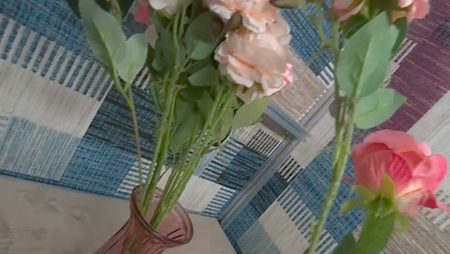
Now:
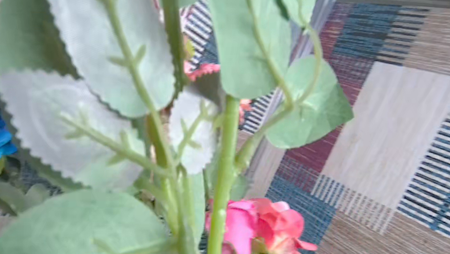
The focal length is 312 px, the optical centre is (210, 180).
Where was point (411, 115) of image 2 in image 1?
out of view
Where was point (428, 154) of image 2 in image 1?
out of view
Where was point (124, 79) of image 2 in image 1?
out of view
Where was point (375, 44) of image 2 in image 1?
out of view
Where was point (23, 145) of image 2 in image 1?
moved
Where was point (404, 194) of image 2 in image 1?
out of view
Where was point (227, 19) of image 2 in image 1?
moved
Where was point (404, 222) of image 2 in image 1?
out of view
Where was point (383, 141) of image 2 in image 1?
out of view
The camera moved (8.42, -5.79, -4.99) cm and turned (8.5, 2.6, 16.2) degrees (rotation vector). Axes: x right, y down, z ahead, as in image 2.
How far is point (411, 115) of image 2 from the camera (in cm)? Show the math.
In image 1: out of view, so can't triangulate
Estimated depth ≈ 70.4 cm
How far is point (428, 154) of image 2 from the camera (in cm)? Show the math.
In image 1: out of view, so can't triangulate
Estimated depth ≈ 67.6 cm
